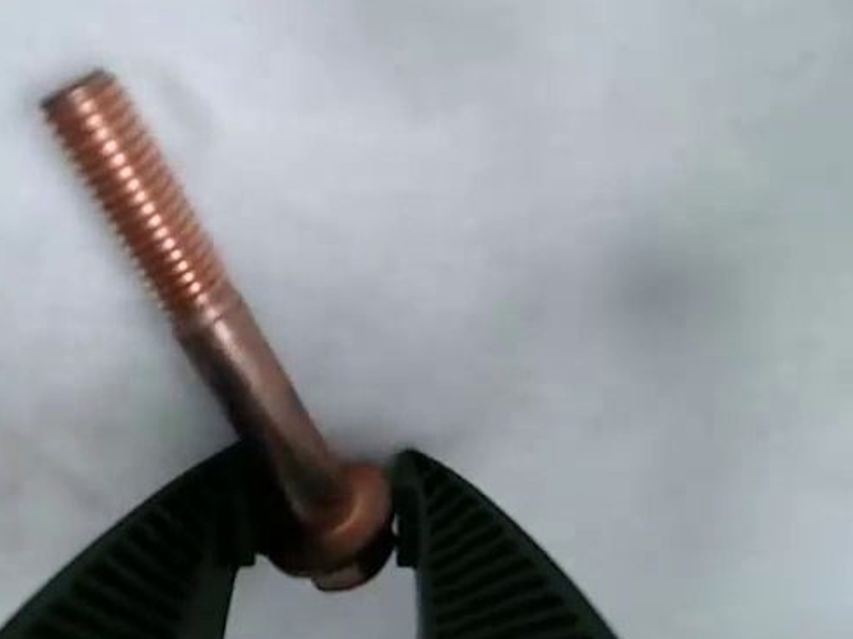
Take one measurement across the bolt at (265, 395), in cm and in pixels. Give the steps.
Real span ≈ 8.5 cm
Opposite edges: (102, 72), (361, 583)
Span in pixels = √((361 − 102)² + (583 − 72)²) = 573 px
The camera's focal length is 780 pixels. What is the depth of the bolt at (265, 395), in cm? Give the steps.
Depth = focal length × real span / span in pixels = 780 × 8.5 / 573 = 11.6 cm
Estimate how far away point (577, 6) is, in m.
0.10
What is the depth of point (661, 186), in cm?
11.7
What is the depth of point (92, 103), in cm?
9.8
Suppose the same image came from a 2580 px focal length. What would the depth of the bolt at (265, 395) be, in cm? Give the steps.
Depth = focal length × real span / span in pixels = 2580 × 8.5 / 573 = 38.3 cm
